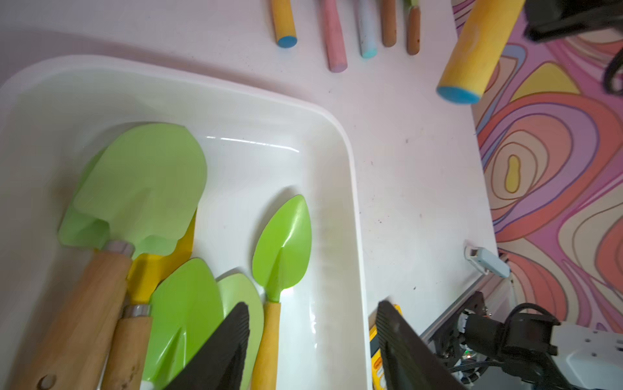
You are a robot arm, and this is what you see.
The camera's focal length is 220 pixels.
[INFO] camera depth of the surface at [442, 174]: 0.46 meters.
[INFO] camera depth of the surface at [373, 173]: 0.35 meters.
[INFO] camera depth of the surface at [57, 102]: 0.12 meters.
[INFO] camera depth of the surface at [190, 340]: 0.19 meters.
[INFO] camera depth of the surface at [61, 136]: 0.16 meters.
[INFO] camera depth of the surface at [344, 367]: 0.24 meters.
